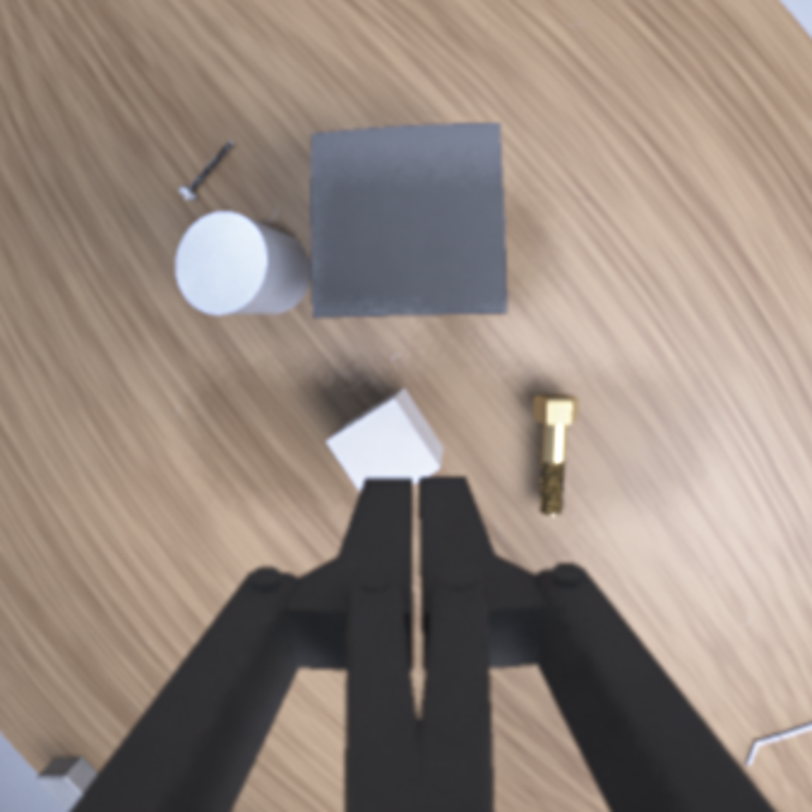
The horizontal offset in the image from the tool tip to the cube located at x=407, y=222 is 0.2 cm left.
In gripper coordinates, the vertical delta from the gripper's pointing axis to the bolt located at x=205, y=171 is 7.8 cm up.
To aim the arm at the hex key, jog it 17.4 cm right and 15.9 cm down.
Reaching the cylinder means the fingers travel 4.5 cm left, 4.6 cm up and 3.7 cm forward.
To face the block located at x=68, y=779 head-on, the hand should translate 19.5 cm left and 22.3 cm down.
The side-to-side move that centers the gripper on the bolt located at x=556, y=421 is 4.2 cm right.
